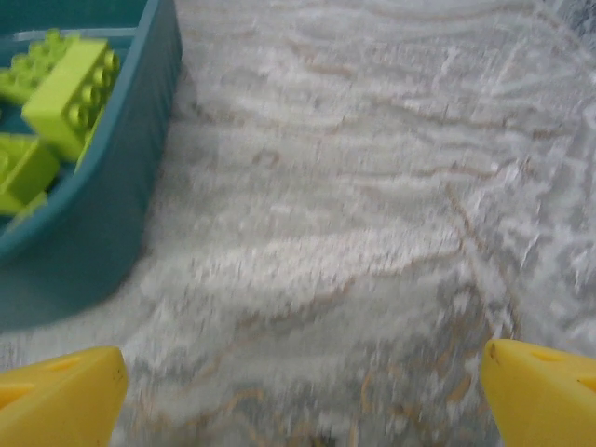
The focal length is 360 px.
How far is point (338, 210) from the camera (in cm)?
17.9
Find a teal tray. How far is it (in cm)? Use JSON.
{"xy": [67, 256], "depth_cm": 11.6}
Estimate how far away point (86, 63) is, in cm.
19.1
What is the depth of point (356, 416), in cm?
12.8
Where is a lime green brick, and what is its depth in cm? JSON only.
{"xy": [30, 167], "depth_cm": 16.6}
